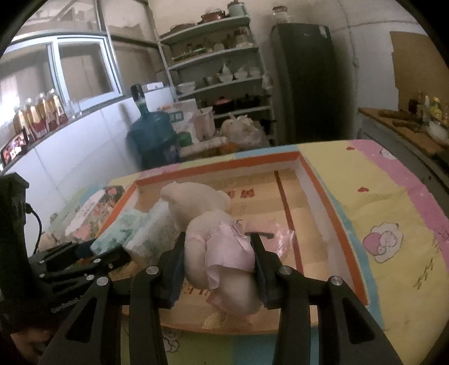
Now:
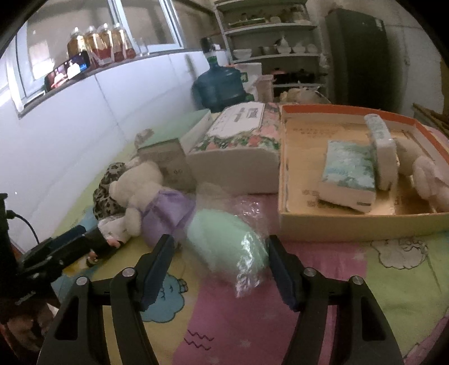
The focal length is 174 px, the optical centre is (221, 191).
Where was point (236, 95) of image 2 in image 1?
[167, 138]
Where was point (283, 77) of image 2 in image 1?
[227, 105]
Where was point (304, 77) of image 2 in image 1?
[249, 101]
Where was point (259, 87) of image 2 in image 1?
[196, 122]
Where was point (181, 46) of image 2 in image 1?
[120, 93]
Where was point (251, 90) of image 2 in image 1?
[187, 128]
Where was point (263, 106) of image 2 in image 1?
[100, 197]
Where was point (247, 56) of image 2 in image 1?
[191, 89]
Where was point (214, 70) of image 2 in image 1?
[145, 117]
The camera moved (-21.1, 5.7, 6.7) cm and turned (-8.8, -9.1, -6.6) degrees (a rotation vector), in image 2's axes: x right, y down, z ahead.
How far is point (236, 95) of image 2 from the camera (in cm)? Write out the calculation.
Same point in image 1: (167, 138)
Lens distortion: too large to triangulate
Depth by eye ≈ 84.9 cm
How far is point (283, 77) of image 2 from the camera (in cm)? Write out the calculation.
Same point in image 1: (227, 105)
Lens distortion: too large to triangulate
Depth by eye ≈ 150.6 cm
